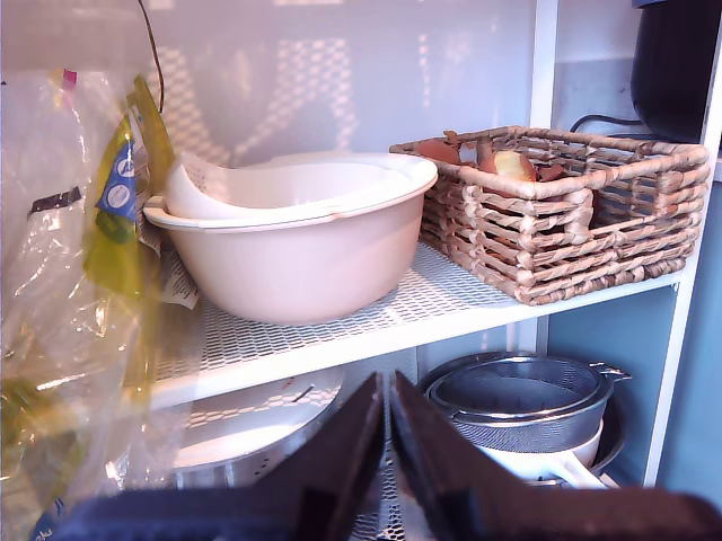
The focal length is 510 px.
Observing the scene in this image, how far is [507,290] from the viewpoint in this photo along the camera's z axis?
1.391 feet

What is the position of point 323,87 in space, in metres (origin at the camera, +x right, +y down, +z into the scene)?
(-0.060, -0.230, 0.605)

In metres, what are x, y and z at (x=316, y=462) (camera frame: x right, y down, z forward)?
(-0.010, 0.031, 0.087)

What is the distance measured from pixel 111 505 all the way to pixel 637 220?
0.434 metres

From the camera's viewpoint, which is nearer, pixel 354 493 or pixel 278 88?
pixel 354 493

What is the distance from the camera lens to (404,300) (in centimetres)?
43.0

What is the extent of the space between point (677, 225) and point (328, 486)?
0.439m

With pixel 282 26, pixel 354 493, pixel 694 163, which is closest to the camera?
pixel 354 493

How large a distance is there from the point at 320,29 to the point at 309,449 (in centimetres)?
58.9

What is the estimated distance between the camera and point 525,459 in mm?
558

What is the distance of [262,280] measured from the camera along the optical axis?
0.370 m

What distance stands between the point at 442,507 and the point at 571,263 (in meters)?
0.377

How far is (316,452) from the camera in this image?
90mm

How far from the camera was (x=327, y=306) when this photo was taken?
1.290 feet

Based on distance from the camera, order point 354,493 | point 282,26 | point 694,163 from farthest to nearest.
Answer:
point 282,26
point 694,163
point 354,493

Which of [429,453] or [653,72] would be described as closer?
[429,453]

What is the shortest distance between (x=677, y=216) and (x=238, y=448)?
16.06 inches

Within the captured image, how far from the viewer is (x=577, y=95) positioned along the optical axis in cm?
66.2

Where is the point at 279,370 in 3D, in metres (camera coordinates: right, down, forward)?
(-0.070, 0.066, 0.378)

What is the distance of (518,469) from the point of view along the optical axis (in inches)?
22.18

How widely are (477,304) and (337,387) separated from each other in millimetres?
143

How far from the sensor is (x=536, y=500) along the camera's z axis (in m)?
0.055

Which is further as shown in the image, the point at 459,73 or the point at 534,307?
the point at 459,73
